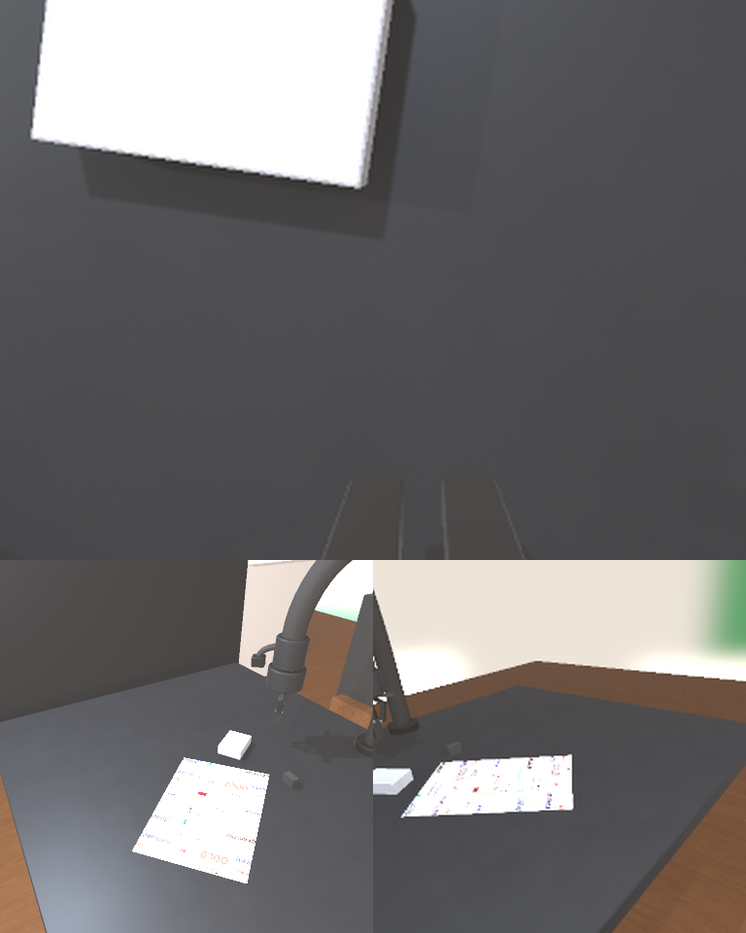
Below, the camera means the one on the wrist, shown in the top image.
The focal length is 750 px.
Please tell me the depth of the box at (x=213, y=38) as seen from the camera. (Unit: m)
0.177 meters

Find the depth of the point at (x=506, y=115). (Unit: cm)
20.0 centimeters

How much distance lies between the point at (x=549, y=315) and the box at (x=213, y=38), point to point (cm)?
11.4 centimeters

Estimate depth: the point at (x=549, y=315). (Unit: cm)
20.8 centimeters

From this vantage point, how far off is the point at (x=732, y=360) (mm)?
207 millimeters

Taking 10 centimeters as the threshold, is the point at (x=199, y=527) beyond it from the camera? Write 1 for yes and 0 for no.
1

